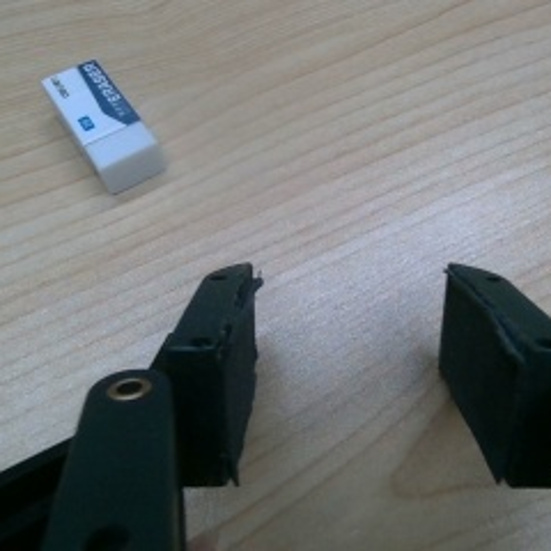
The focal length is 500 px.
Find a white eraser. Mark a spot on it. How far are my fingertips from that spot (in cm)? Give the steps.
Where the fingertips would meet: at (343, 308), depth ≈ 11.4 cm
White eraser: at (102, 120), depth ≈ 13.4 cm
Forward = object depth − fingertip depth = 13.4 − 11.4 = 2.0 cm
Right of the fingertips ≈ -6.3 cm
Down from the fingertips ≈ -4.9 cm
Total distance = √(forward² + right² + down²) = √(2.0² + (-6.3)² + (-4.9)²) = 8.2 cm
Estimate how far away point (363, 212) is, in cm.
13.2
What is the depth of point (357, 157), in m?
0.142
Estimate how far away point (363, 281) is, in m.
0.121
